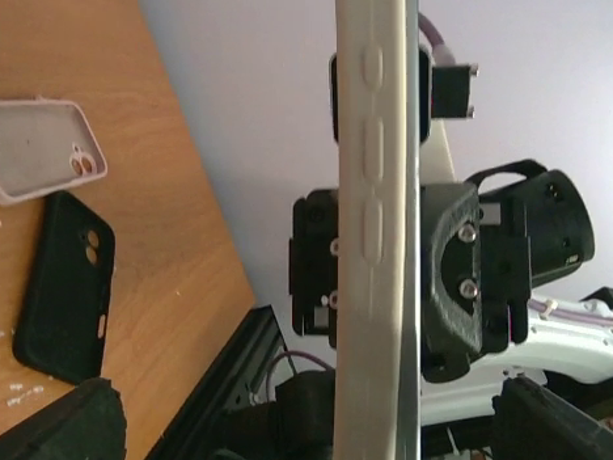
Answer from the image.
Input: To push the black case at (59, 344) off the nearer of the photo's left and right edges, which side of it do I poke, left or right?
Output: right
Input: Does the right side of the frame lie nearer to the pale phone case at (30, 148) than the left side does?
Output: no
